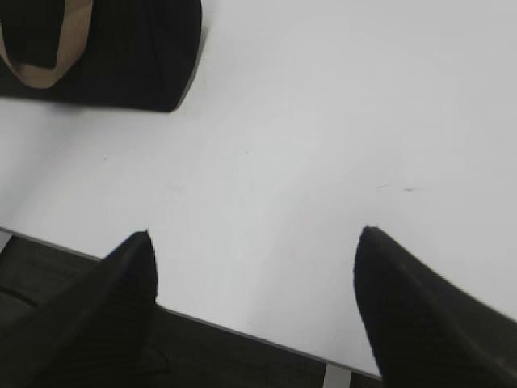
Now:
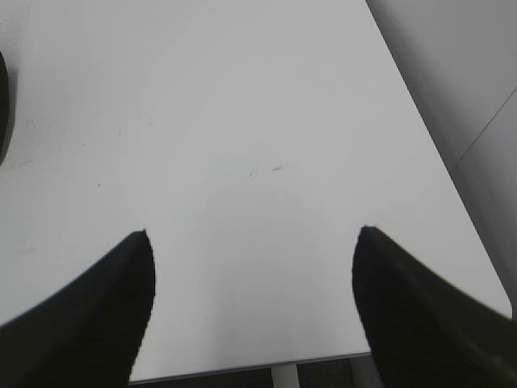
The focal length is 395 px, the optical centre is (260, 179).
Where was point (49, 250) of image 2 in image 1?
[193, 192]
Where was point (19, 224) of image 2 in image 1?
[177, 162]
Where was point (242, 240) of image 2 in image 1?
[352, 244]
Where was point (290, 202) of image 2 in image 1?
[408, 226]
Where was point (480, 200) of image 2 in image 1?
out of view
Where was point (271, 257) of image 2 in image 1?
hidden
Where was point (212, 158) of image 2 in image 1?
[348, 159]
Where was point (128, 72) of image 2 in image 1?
[297, 58]
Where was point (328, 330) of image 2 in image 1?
hidden
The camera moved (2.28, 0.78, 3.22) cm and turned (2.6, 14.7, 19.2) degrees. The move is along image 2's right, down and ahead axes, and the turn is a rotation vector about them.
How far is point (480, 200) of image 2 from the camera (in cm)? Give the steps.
Same point in image 1: out of view, so can't triangulate
Estimated depth ≈ 39.8 cm
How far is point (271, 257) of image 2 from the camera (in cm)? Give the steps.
Same point in image 1: hidden, so can't triangulate
Estimated depth ≈ 32.5 cm
